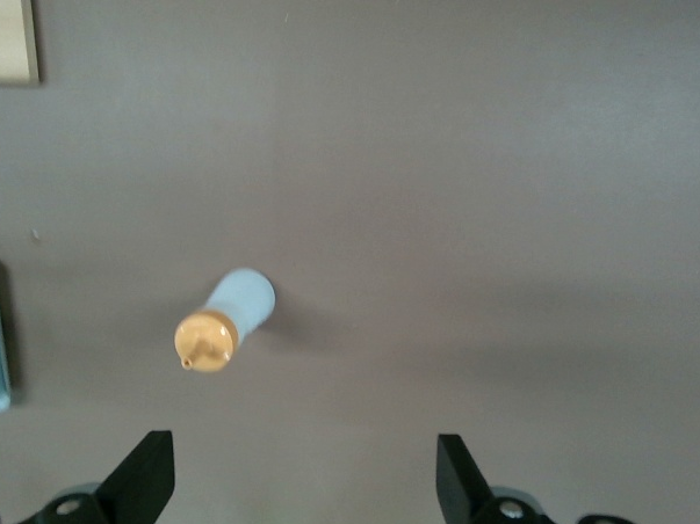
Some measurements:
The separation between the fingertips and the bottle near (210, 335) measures 25 centimeters.
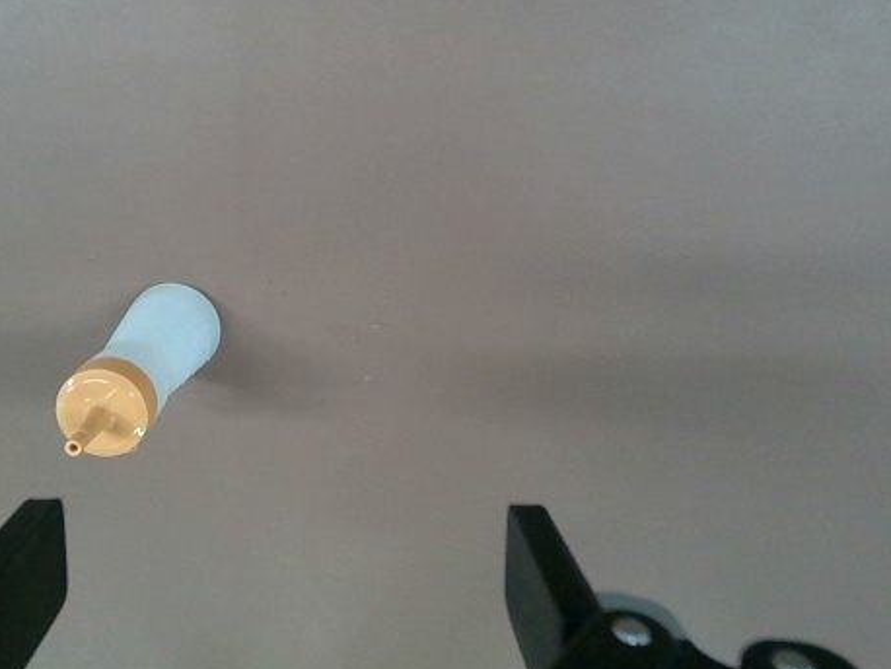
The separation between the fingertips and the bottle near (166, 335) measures 34 centimeters.
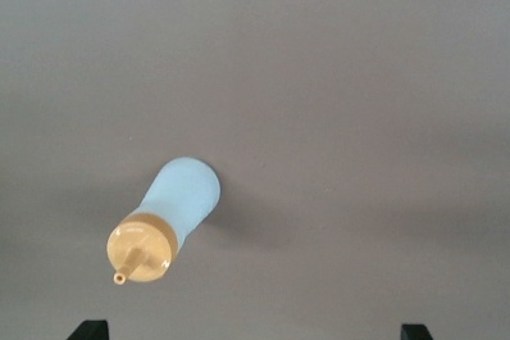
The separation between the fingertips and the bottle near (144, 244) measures 25 centimeters.
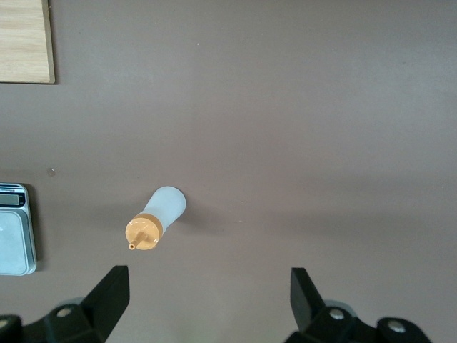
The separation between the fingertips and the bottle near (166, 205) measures 34 centimeters.
